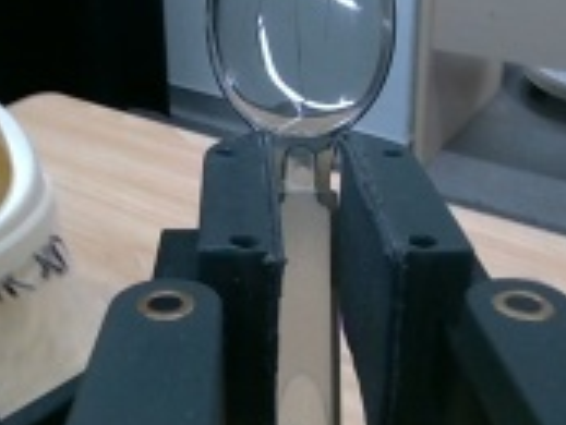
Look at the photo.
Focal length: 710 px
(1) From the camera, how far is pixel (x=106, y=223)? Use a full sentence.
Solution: From the viewpoint of this photo, pixel (x=106, y=223) is 544 millimetres away.
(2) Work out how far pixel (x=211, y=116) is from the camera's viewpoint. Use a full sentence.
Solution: The range from the camera to pixel (x=211, y=116) is 2075 millimetres.
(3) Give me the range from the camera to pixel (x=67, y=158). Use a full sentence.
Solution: The camera is separated from pixel (x=67, y=158) by 641 millimetres.
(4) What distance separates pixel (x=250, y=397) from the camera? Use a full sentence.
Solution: Looking through the camera, pixel (x=250, y=397) is about 78 millimetres away.
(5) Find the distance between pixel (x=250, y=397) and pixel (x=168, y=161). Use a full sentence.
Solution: Pixel (x=168, y=161) lies at a distance from pixel (x=250, y=397) of about 561 millimetres.
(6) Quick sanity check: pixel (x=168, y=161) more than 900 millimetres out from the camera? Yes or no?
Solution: No.
